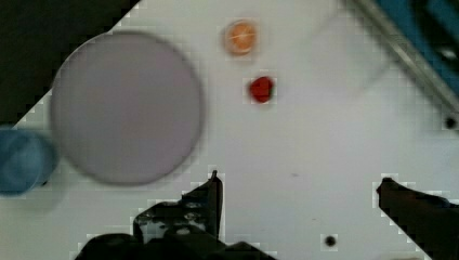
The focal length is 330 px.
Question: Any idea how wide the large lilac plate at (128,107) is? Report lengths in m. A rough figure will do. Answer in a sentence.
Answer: The width across the large lilac plate at (128,107) works out to 0.25 m.

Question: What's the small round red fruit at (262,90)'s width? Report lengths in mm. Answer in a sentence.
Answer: A grasp on the small round red fruit at (262,90) requires a jaw opening of about 35 mm.

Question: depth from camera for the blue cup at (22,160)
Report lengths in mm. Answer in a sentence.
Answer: From where the picture was taken, the blue cup at (22,160) is about 521 mm away.

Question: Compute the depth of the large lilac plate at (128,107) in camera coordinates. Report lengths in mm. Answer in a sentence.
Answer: In this image, the depth of the large lilac plate at (128,107) is roughly 545 mm.

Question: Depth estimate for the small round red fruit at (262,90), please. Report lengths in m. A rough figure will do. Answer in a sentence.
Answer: Seen from the camera, the small round red fruit at (262,90) lies at a depth of 0.54 m.

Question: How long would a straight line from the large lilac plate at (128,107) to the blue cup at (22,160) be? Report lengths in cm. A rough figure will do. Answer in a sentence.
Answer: As the crow flies, the large lilac plate at (128,107) to the blue cup at (22,160) is 18 cm.

